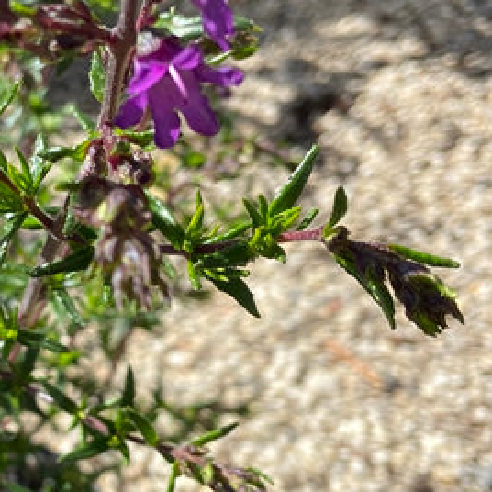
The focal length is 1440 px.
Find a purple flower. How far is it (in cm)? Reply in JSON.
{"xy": [173, 90], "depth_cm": 33.3}
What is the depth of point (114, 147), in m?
0.343
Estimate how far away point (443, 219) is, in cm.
69.1
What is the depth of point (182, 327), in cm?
69.8
